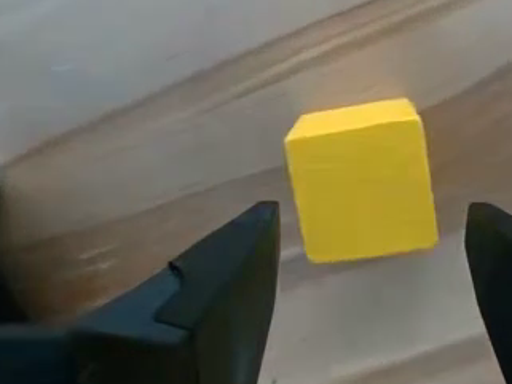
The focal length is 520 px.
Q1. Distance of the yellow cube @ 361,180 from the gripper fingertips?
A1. ~1.1 cm.

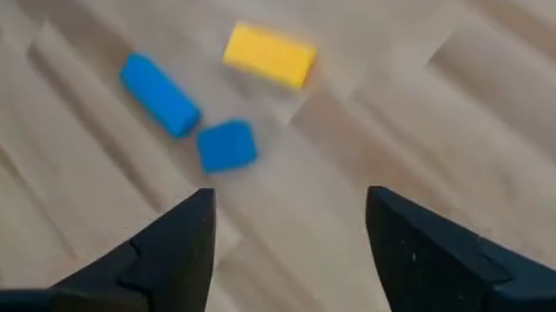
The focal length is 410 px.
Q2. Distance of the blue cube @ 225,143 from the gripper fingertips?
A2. ~18.4 cm.

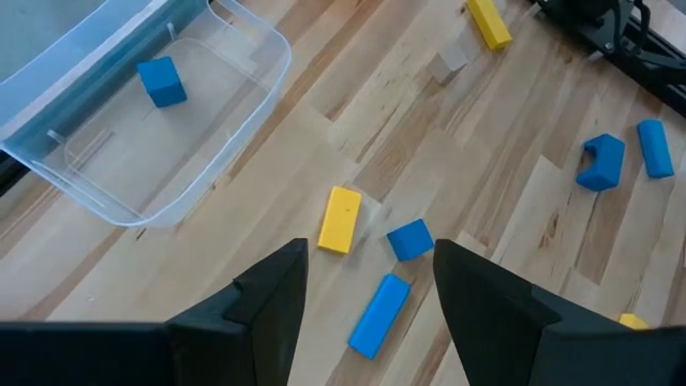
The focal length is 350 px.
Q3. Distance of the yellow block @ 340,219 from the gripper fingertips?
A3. ~22.3 cm.

